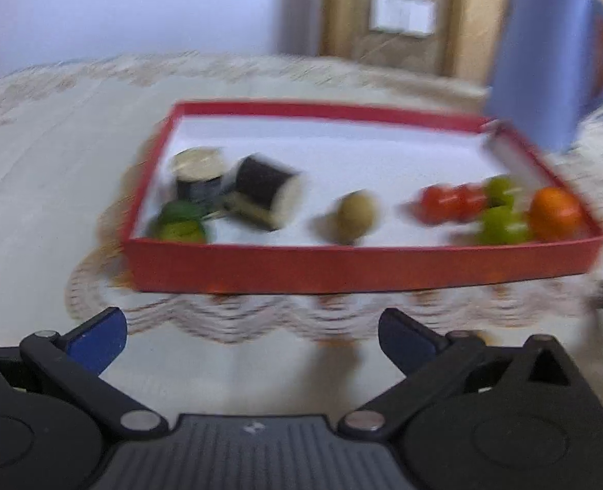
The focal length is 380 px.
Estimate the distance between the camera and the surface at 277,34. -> About 840 mm from the camera.
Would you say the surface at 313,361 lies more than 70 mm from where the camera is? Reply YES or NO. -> YES
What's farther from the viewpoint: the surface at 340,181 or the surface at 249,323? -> The surface at 340,181 sits farther back.
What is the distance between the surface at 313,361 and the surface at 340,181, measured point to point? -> Best guess: 152 mm.
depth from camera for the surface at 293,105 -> That's 309 mm.
